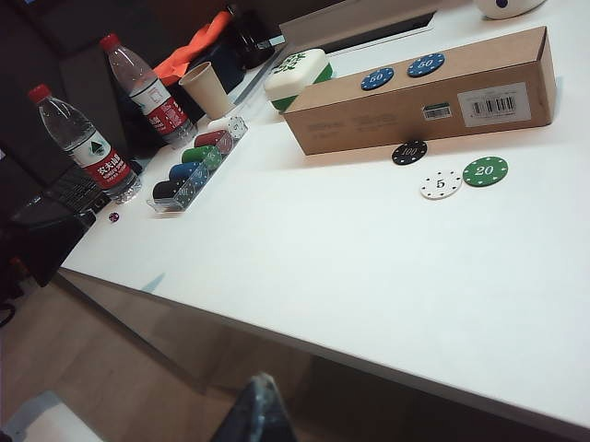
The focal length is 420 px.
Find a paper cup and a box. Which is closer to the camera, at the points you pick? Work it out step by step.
Paper cup: at (206, 89), depth ≈ 81.9 cm
Box: at (424, 92), depth ≈ 42.5 cm
Depths: 42.5 < 81.9
Closer to the camera: box
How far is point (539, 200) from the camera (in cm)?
33.7
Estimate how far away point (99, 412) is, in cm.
136.3
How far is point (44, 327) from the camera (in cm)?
195.8
